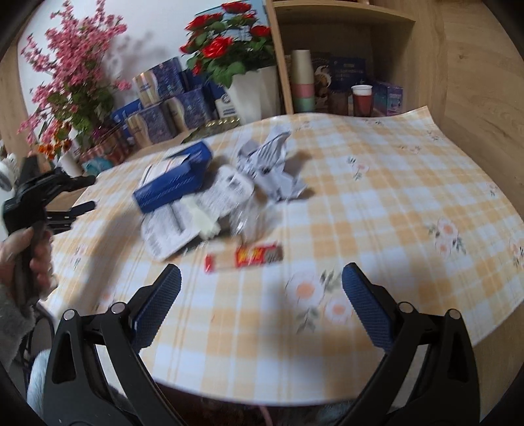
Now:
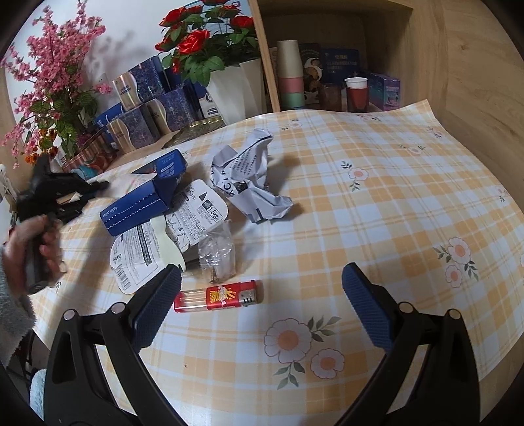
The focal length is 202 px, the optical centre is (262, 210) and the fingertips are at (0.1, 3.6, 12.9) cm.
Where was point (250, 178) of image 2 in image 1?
[272, 165]
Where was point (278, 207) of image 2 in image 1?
[296, 187]
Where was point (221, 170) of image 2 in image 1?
[246, 158]
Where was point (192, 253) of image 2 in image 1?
[221, 224]
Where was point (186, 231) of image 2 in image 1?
[216, 205]
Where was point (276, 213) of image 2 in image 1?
[294, 191]
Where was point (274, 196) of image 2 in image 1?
[292, 179]
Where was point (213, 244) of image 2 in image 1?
[243, 213]
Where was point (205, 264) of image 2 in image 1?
[235, 230]
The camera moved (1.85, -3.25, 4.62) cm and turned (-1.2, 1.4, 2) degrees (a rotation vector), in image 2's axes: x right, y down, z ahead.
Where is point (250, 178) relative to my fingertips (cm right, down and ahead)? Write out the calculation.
In image 1: (272, 165)
Lens distortion: small
Corrected for the turn = (272, 165) rotated by (1.2, -1.4, -2) degrees = (265, 160)
Parallax in y = 160 - 178 = -18 px
Pixels from centre = 160 - 210 = -50 px
Depth = (focal length × move down - pixels from centre × move ahead) / parallax = (202 × (-3.25) - (-50) × 4.62) / (-18) = (-656.5 - (-231)) / (-18) = -425.5 / (-18) = 23.6 cm
Right of the camera = (x - centre x) × depth / focal length = (250 - 262) × 23.6 / 202 = -1.4 cm
Down from the camera = (y - centre y) × depth / focal length = (178 - 210) × 23.6 / 202 = -3.7 cm
Offset = (right, down, depth) - fingertips = (-1.4, -3.7, 23.6) - (0.1, 3.6, 12.9) = (-1.5, -7.3, 10.7) cm
If I closed now, would that point be between the fingertips? no
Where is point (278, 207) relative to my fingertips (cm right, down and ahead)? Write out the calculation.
In image 1: (296, 187)
Lens distortion: small
Corrected for the turn = (296, 187) rotated by (1.2, -1.4, -2) degrees = (290, 182)
Parallax in y = 182 - 207 = -25 px
Pixels from centre = 182 - 210 = -28 px
Depth = (focal length × move down - pixels from centre × move ahead) / parallax = (202 × (-3.25) - (-28) × 4.62) / (-25) = (-656.5 - (-129.36)) / (-25) = -527.14 / (-25) = 21.1 cm
Right of the camera = (x - centre x) × depth / focal length = (278 - 262) × 21.1 / 202 = 1.7 cm
Down from the camera = (y - centre y) × depth / focal length = (207 - 210) × 21.1 / 202 = -0.3 cm
Offset = (right, down, depth) - fingertips = (1.7, -0.3, 21.1) - (0.1, 3.6, 12.9) = (1.6, -3.9, 8.2) cm
If I closed now, would that point be between the fingertips? no
